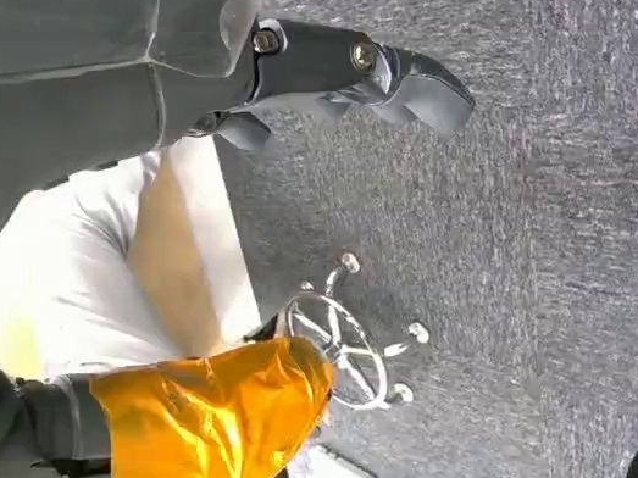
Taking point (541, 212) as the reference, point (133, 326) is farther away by 215 millimeters.
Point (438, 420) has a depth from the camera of 1300 millimeters.
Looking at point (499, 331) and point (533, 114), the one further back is point (499, 331).
